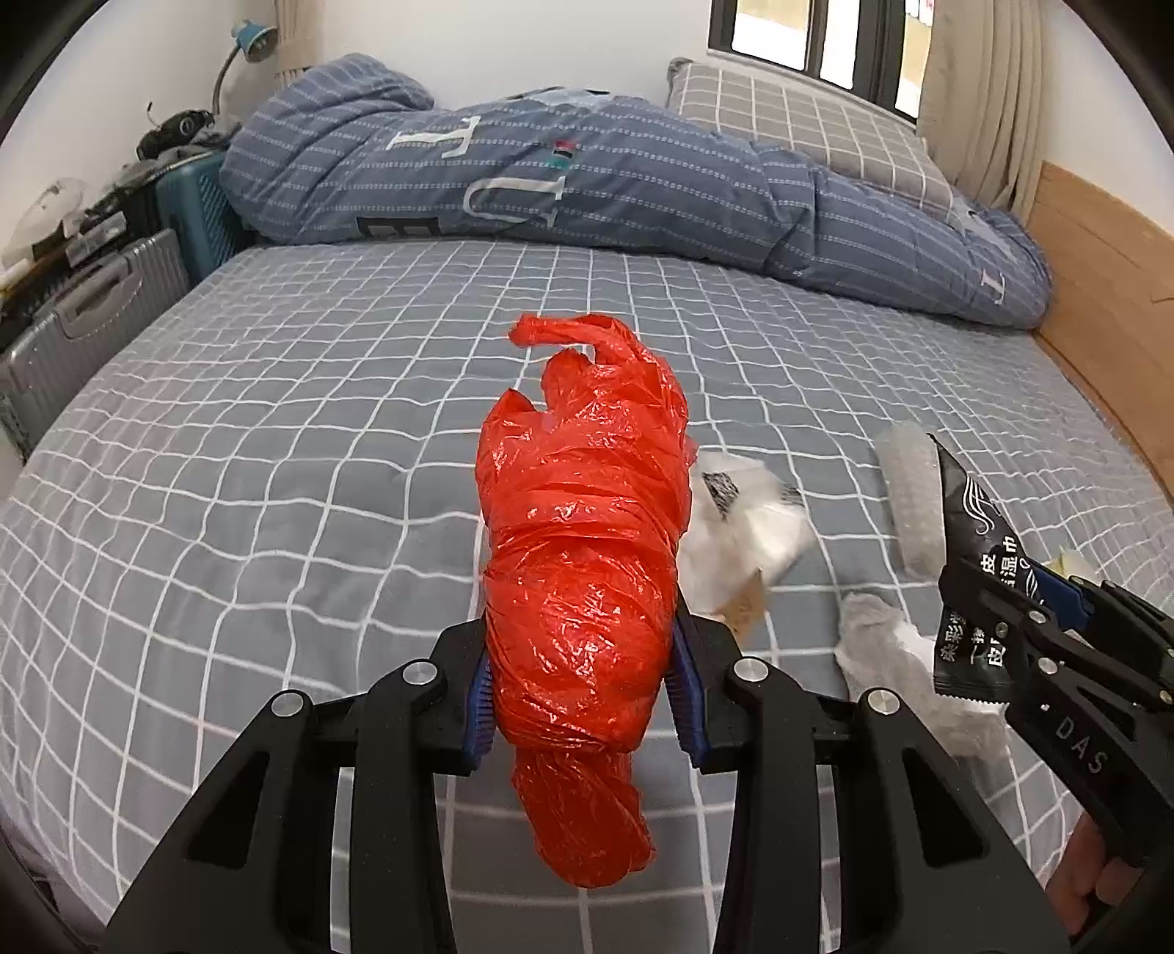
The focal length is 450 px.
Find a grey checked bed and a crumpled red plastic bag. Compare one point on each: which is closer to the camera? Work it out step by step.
Grey checked bed: at (256, 439), depth: about 26.6 cm
Crumpled red plastic bag: at (584, 558), depth: about 8.8 cm
Comparison: 8.8 < 26.6
Closer to the camera: crumpled red plastic bag
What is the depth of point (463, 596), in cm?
20.2
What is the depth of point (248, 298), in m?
0.475
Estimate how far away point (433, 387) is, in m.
0.328
